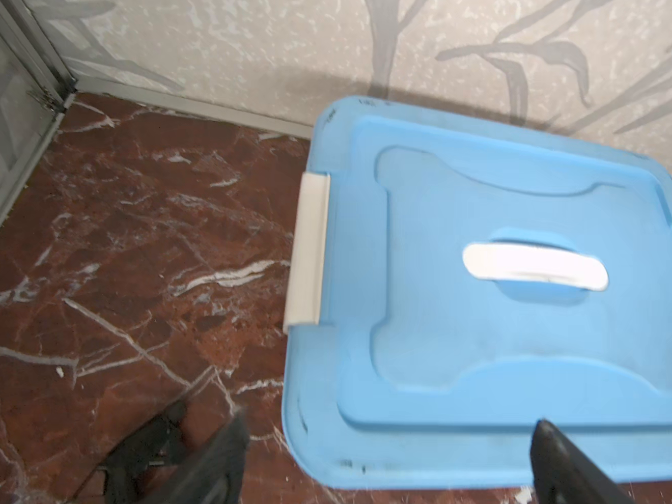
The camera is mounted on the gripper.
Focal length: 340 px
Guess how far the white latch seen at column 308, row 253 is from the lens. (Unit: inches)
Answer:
8.3 inches
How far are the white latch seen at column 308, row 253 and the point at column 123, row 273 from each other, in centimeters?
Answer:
25.8 centimeters
